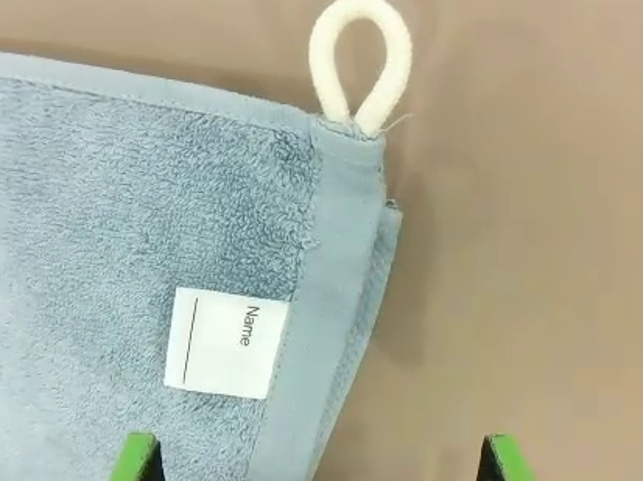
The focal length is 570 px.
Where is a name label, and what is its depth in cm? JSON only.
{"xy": [226, 344], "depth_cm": 16.7}
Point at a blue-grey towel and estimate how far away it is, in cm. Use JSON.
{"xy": [30, 252], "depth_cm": 15.7}
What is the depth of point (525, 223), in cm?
16.0
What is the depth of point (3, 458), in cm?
17.9
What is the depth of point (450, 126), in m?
0.152
